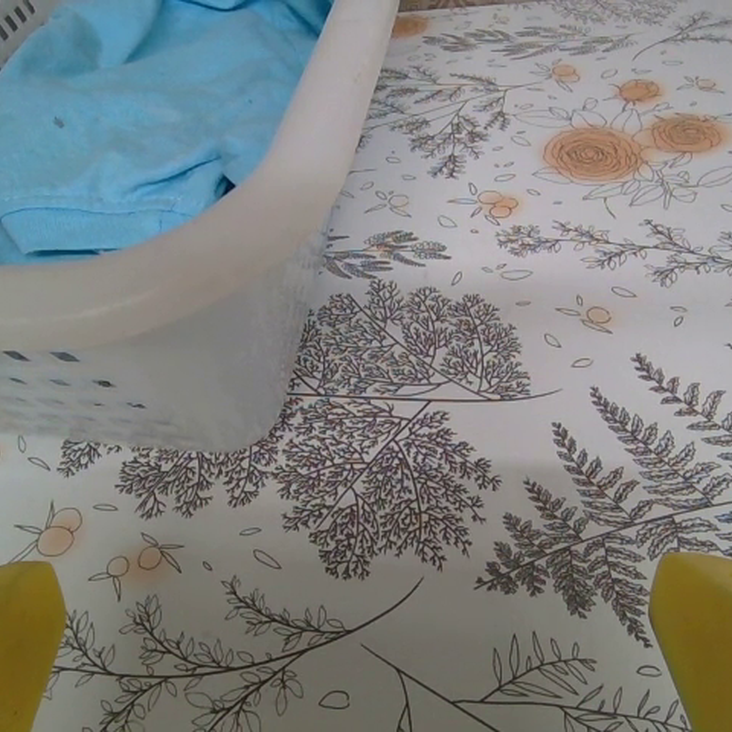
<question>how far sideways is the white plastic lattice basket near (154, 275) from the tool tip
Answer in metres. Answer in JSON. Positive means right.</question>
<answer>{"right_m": -0.028}</answer>
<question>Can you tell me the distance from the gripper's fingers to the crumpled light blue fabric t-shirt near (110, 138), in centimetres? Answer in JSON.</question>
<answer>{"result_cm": 18.9}</answer>
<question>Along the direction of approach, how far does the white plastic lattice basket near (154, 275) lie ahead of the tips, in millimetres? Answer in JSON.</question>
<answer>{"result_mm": 9}</answer>
